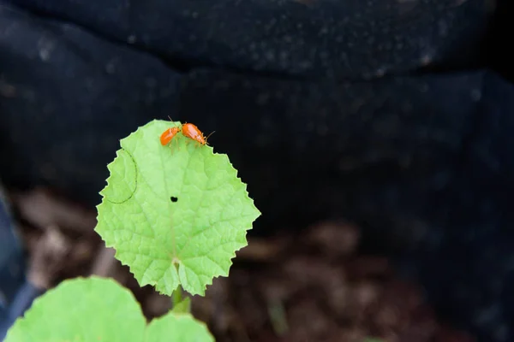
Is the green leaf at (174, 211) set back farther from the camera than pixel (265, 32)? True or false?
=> false
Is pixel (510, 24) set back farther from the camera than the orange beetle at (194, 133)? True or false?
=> true
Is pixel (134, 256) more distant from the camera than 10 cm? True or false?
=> true
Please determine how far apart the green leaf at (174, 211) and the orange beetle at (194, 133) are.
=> around 2.0 cm
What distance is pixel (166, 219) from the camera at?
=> around 21.6 cm
